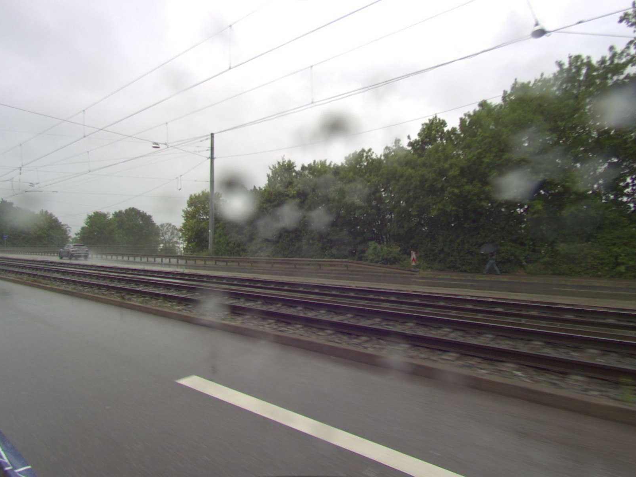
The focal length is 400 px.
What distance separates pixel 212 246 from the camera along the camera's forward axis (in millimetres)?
36835

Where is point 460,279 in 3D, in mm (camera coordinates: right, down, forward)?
(7171, 1990, 20207)

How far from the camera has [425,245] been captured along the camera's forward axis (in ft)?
83.2

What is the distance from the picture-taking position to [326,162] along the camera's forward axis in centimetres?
3232

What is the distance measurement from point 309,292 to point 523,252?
16073mm

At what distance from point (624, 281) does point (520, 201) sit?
19.4ft

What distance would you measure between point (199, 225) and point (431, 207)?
1038 inches

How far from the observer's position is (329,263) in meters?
24.9

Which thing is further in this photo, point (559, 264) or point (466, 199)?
point (466, 199)

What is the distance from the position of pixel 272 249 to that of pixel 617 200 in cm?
2275

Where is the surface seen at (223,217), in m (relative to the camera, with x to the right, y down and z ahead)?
(-9.82, -2.17, 41.09)

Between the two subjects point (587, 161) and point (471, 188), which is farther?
point (587, 161)

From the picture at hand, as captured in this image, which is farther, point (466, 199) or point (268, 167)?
point (268, 167)

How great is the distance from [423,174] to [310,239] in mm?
9897

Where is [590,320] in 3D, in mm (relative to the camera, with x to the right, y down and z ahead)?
(4531, 1319, 6756)

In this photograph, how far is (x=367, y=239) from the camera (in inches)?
1168

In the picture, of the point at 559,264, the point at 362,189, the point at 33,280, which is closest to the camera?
the point at 33,280

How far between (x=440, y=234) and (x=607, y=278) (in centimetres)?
853

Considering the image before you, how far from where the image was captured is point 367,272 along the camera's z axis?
23.0 m

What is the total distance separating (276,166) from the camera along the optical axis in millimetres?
36162

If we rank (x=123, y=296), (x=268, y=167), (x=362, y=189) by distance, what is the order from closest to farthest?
(x=123, y=296), (x=362, y=189), (x=268, y=167)

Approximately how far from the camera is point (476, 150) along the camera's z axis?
2419 cm

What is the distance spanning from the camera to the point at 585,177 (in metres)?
20.8
